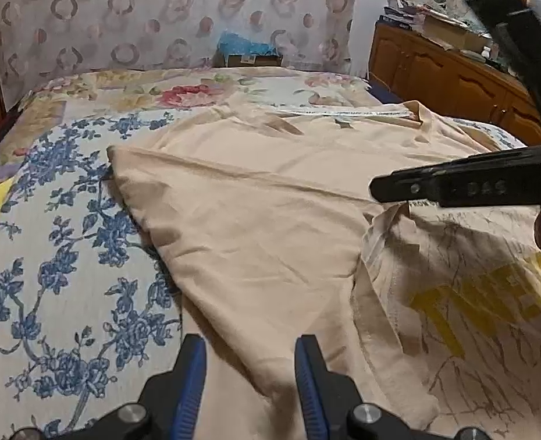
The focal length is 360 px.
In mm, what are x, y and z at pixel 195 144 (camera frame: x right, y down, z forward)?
(-63, -65, 296)

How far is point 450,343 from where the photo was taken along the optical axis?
6.68 inches

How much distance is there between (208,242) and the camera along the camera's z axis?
7.75 inches

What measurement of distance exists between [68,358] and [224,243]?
0.107 metres

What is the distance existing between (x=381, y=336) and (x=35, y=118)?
109.5 cm

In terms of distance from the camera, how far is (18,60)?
1555 millimetres

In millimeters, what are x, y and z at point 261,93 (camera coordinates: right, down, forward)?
(-29, -463, 1250)

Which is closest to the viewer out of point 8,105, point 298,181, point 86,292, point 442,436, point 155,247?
point 442,436

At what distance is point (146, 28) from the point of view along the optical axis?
175.1 cm

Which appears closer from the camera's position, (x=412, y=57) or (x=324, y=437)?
(x=324, y=437)

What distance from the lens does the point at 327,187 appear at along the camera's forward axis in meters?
0.262

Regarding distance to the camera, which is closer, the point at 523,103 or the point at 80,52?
the point at 523,103

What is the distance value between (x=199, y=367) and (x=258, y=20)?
221.0 cm

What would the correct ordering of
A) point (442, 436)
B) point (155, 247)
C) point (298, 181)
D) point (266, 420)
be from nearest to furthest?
point (442, 436), point (266, 420), point (155, 247), point (298, 181)

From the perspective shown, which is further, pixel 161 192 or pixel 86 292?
pixel 161 192

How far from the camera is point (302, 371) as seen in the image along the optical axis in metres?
0.101

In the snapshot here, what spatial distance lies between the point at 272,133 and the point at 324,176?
0.077 meters

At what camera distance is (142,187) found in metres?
0.224

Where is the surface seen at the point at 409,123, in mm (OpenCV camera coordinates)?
(170, -121, 405)

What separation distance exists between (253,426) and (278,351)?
0.035m

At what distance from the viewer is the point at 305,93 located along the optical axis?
130.3 cm

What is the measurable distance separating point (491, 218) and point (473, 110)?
1.582 m

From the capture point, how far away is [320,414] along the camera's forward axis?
0.077m
